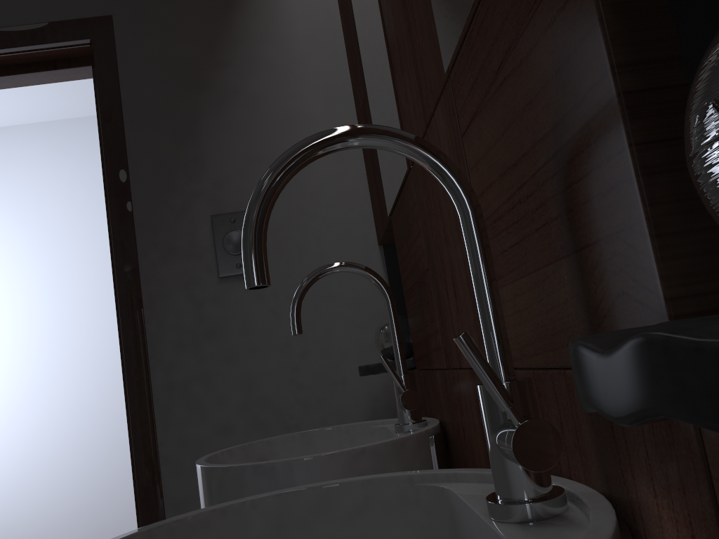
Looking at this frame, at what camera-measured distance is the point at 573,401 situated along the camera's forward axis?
0.46m

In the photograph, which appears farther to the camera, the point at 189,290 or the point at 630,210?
the point at 189,290

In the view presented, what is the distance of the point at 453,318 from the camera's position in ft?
2.74

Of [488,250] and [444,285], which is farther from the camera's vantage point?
[444,285]

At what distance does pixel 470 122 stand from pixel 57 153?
312 cm

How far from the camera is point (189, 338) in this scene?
1542mm

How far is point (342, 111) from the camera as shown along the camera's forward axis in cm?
166

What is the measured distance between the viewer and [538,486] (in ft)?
1.43

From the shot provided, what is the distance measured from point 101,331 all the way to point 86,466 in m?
0.64

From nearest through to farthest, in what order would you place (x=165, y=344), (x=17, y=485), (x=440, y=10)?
(x=440, y=10), (x=165, y=344), (x=17, y=485)

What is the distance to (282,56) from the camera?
1.67m

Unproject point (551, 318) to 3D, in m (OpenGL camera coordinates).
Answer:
(0.15, -0.04, -0.48)

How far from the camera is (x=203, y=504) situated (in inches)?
37.6

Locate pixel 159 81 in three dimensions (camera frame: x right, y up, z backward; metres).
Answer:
(-0.53, 0.50, -1.64)

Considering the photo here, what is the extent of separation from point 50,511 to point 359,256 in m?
2.31

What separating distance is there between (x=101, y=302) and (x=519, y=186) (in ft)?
9.74

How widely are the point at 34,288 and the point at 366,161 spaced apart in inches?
89.1

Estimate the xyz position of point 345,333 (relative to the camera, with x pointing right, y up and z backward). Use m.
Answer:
(-0.04, -0.16, -1.56)

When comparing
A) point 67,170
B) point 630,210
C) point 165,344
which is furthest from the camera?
point 67,170

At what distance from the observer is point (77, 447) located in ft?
9.81

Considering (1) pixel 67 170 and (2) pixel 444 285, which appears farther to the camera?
(1) pixel 67 170

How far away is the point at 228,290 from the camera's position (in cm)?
157

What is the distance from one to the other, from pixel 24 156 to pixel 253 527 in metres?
3.17
